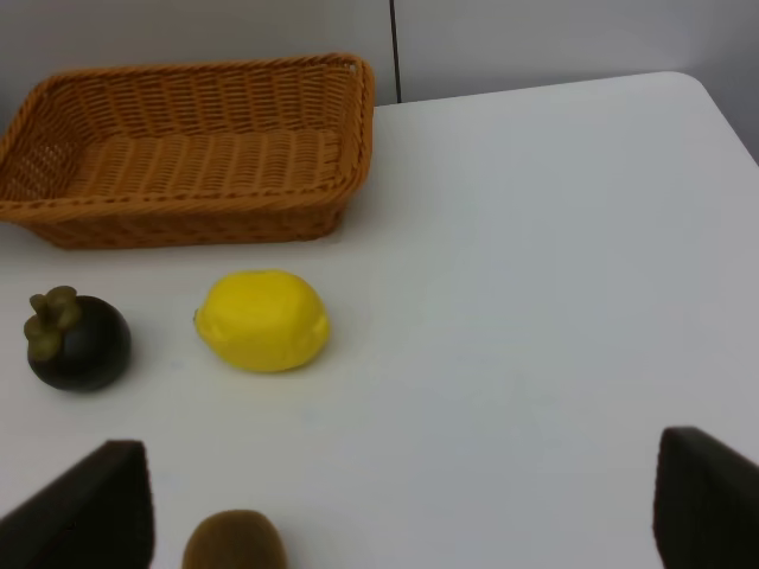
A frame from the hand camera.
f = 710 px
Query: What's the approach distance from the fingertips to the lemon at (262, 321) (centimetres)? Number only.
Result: 29.5
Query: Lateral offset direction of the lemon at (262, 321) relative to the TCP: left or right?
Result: left
